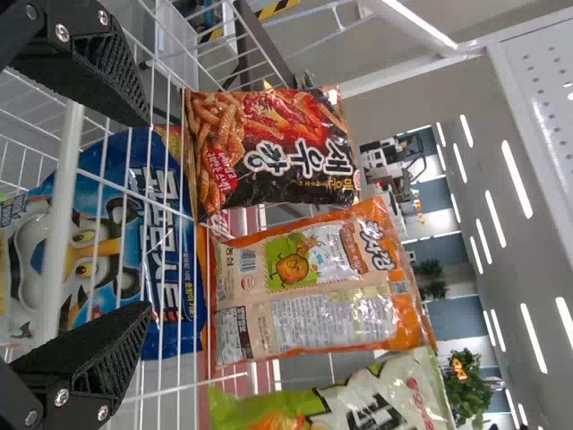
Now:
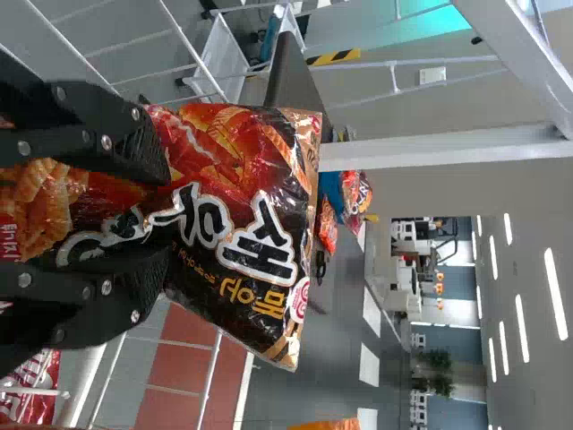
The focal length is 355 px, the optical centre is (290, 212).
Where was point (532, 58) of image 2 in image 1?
[420, 27]
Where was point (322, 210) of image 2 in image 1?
hidden
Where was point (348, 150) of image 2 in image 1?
[345, 86]
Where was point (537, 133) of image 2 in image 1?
[433, 56]
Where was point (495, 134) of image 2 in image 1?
[415, 61]
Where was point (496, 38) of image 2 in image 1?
[404, 23]
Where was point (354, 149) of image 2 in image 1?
[348, 85]
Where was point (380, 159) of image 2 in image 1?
[363, 87]
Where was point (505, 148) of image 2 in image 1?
[421, 67]
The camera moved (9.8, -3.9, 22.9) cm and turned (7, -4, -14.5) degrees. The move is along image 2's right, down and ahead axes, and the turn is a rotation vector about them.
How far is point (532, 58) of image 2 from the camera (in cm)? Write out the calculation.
Same point in image 1: (420, 27)
Lens distortion: small
Corrected for the turn = (420, 27) rotated by (-7, 4, 14.5) degrees = (478, 114)
Disparity in y = 114 - 58 = 56 px
Pixels from centre = 114 - 212 = -98 px
Depth = (focal length × move down - pixels from centre × move ahead) / disparity = (355 × (-3.9) - (-98) × 22.9) / 56 = (-1384.5 - (-2244.2)) / 56 = 859.7 / 56 = 15.4 cm
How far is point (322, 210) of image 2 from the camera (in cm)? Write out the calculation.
Same point in image 1: hidden, so can't triangulate
Depth by eye ≈ 128.2 cm
